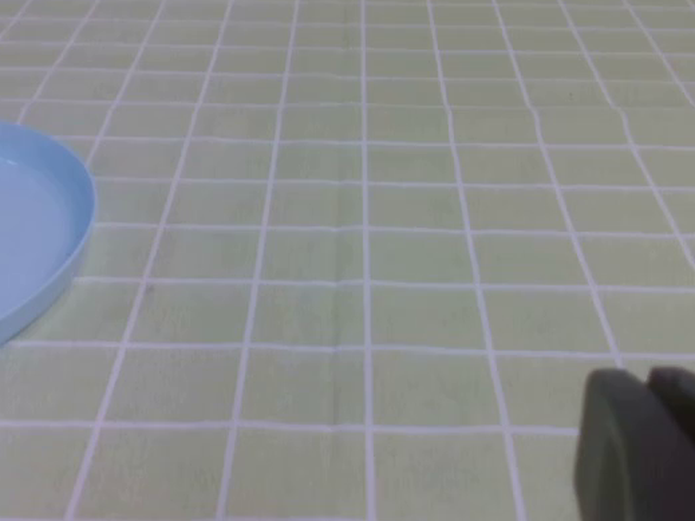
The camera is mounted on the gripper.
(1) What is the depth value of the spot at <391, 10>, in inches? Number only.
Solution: 24.2
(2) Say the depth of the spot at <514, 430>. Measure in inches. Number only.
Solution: 11.8
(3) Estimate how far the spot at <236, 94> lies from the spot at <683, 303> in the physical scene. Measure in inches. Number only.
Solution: 11.3
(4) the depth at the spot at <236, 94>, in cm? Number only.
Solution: 50.5
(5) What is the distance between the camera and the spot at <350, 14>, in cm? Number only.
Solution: 60.7
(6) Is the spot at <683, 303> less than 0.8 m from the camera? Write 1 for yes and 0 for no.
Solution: 1
